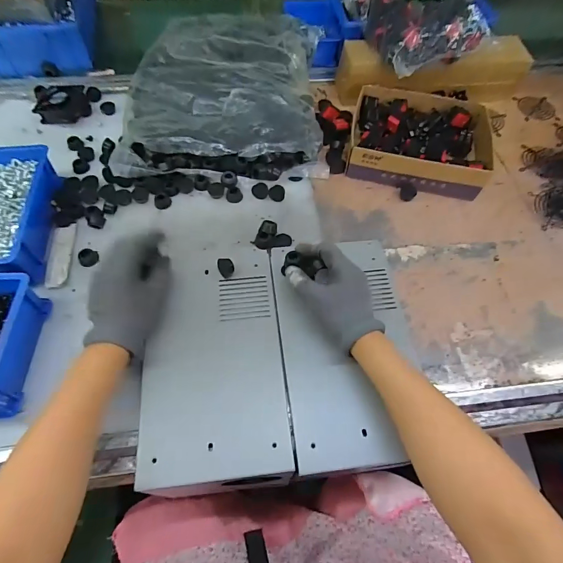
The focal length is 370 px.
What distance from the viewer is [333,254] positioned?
414 millimetres

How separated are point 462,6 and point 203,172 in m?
0.472

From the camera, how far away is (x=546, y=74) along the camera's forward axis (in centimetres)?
71.1

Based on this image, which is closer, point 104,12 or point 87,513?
point 104,12

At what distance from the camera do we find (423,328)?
0.467 metres

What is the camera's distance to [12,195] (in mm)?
505

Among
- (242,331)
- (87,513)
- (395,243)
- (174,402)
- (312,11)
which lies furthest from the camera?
(87,513)

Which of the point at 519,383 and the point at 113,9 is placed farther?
the point at 113,9

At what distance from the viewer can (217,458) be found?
377mm

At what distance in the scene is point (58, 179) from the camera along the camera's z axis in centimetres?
54.7

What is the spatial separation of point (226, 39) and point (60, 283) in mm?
462

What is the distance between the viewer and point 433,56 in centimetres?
57.8

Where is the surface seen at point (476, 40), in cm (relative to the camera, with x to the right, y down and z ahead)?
(30.4, -37.5, 57.9)

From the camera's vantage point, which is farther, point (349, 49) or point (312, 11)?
point (312, 11)

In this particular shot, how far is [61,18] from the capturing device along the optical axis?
2.079 ft

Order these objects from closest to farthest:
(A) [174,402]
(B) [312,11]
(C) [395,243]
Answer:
(A) [174,402], (C) [395,243], (B) [312,11]

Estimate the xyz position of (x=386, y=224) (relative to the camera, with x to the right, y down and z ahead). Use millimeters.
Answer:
(153, -84, 542)

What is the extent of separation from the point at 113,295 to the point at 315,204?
0.312 meters

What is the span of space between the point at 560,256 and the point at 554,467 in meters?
0.483

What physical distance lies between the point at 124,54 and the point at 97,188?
45.9 cm

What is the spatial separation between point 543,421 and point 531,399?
0.026 m

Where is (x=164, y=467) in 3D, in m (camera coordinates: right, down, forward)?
(-0.115, 0.184, 0.366)

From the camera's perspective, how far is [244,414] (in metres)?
0.398
